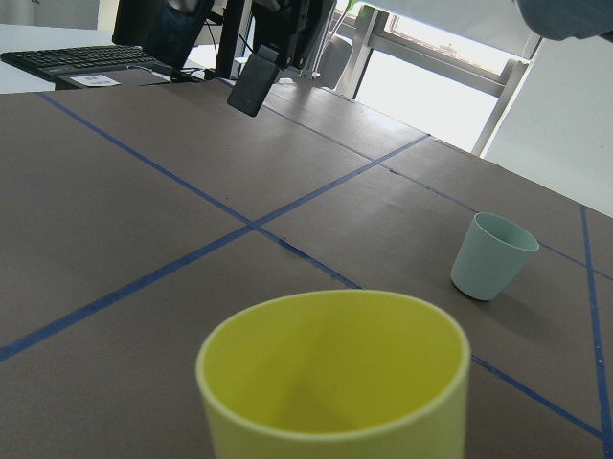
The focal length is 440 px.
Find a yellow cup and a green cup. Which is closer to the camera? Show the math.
Yellow cup: at (335, 373), depth ~ 15.6 cm
Green cup: at (496, 248), depth ~ 47.7 cm
Compare the depths: 15.6 < 47.7
Answer: yellow cup
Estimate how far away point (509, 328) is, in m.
0.49
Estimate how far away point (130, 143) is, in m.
0.58
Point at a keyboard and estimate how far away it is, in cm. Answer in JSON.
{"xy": [48, 64], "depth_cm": 92.8}
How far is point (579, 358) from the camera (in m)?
0.48
